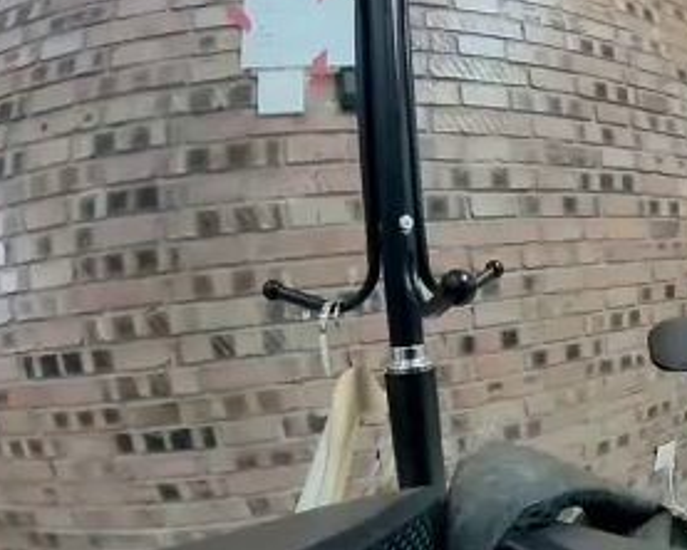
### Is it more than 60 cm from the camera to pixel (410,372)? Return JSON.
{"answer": false}

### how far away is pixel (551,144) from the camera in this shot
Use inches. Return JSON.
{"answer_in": 30.5}

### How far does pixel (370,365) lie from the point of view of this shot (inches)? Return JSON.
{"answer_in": 30.3}

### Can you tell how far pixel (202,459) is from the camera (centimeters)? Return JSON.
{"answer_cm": 74.8}

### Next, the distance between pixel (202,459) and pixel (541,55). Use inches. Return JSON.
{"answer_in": 47.5}

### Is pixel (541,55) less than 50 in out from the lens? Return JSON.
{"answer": true}

